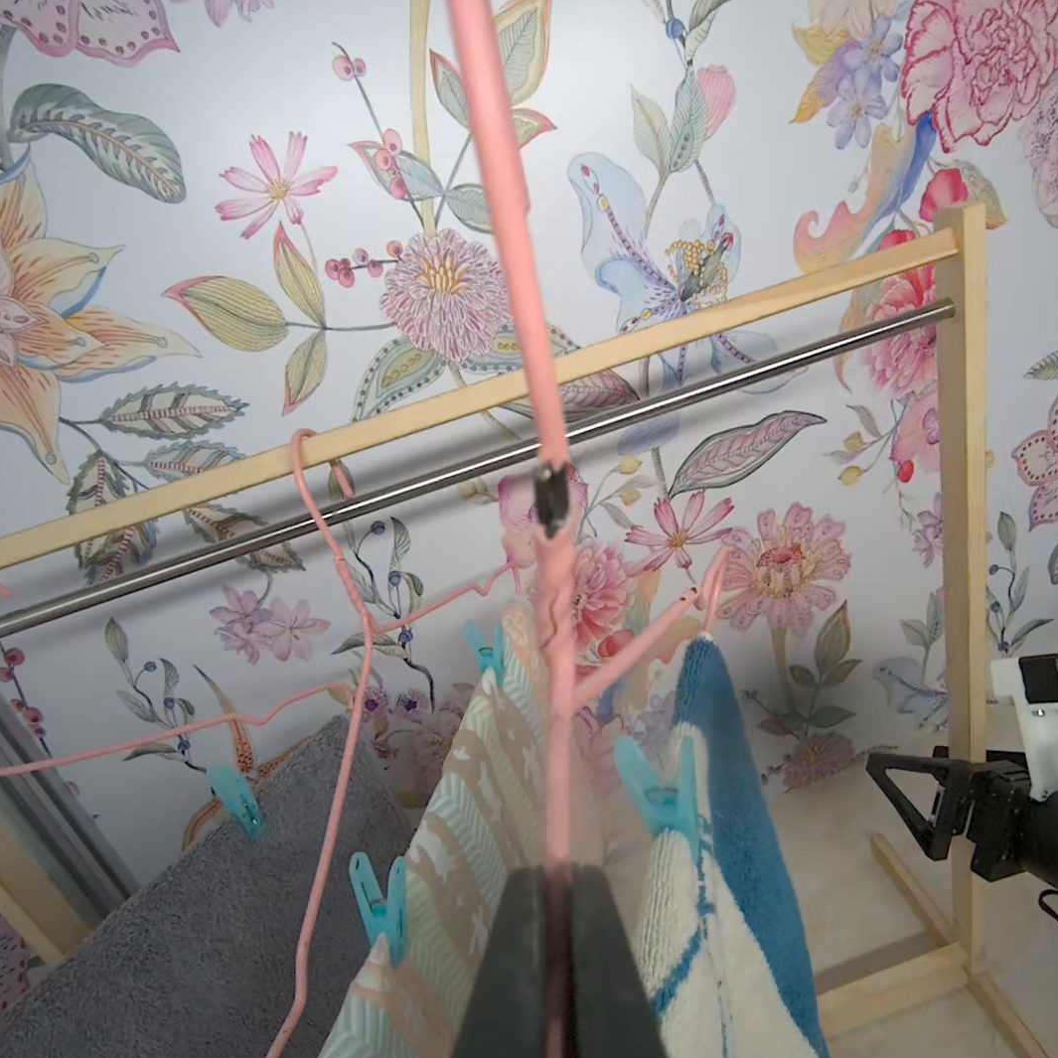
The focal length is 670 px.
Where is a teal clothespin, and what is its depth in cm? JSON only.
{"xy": [228, 785], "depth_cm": 43.8}
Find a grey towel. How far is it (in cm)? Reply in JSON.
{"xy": [123, 1054], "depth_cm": 40.3}
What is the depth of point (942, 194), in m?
0.591
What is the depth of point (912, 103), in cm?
55.9
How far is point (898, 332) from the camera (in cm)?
35.7
